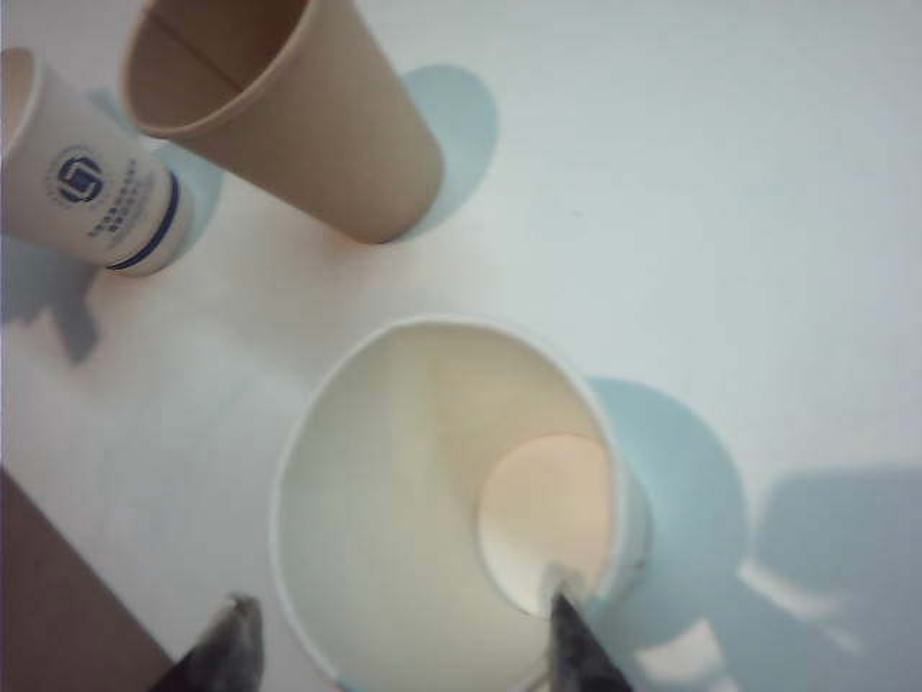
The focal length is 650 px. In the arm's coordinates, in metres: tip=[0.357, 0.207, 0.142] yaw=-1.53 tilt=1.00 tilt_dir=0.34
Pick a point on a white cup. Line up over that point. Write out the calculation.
White cup: at (88, 195)
Spot straight below the gripper: (595, 609)
Error right in the picture ≈ -0.180 m
Error up in the picture ≈ 0.146 m
Picture right, in the arm's axes = (cos(yaw), sin(yaw)) = (cos(-1.53), sin(-1.53)) = (0.041, -0.999)
Picture up, in the arm's axes = (-sin(yaw), cos(yaw)) = (0.999, 0.041)
Move = error right · picture right + error up · picture up = -0.180 · (0.041, -0.999) + 0.146 · (0.999, 0.041) = (0.138, 0.186) m
Target = tip + move = (0.357, 0.207) + (0.138, 0.186) = (0.495, 0.393) m
Distance to move = √(0.138² + 0.186²) = 0.232 m
Lined up already (within 0.02 m)? 0.232 ≥ 0.02, so no
